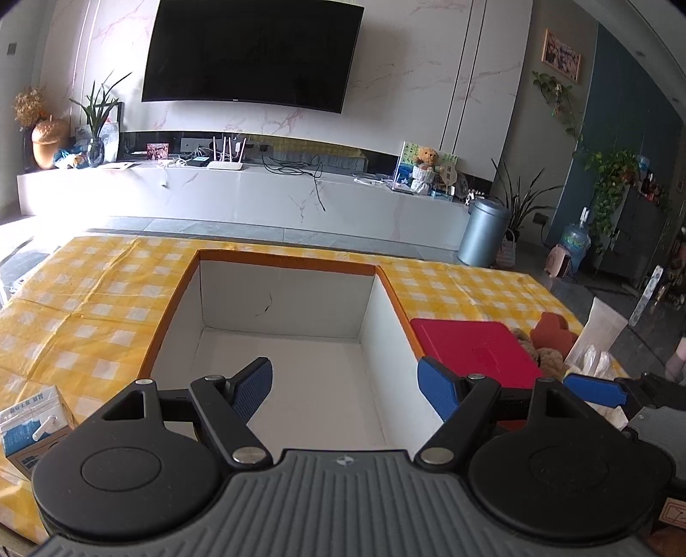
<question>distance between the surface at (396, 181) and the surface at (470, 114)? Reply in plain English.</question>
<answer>distance from the surface at (396, 181) to the surface at (470, 114) is roughly 0.67 m</answer>
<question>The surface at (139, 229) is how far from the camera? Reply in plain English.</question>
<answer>Seen from the camera, the surface at (139, 229) lies at a depth of 1.41 m.</answer>
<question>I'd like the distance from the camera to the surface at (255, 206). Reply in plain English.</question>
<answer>The image puts the surface at (255, 206) at a depth of 1.62 m.</answer>
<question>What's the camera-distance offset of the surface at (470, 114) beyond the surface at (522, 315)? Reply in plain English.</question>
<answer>The range offset of the surface at (470, 114) beyond the surface at (522, 315) is 1.15 m.</answer>
